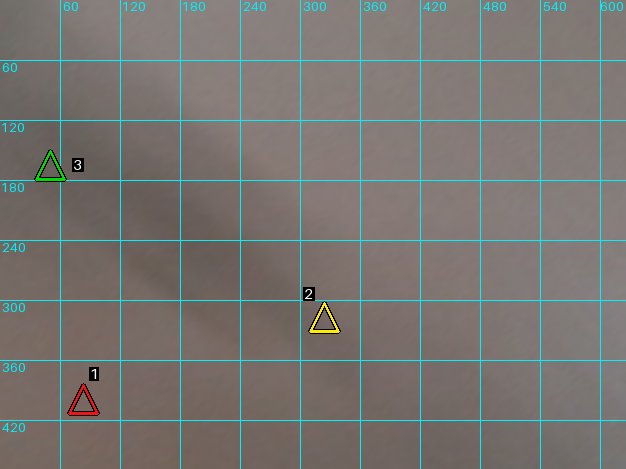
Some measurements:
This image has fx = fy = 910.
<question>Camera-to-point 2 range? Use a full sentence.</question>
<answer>The distance from the camera to point 2 is 255 mm.</answer>
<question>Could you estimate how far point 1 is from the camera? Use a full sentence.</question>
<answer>Point 1 appears at a camera distance of 260 mm.</answer>
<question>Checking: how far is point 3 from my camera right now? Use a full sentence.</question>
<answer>The distance from the camera to point 3 is 251 mm.</answer>
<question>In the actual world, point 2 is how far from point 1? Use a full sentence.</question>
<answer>The distance from point 2 to point 1 is 75 mm.</answer>
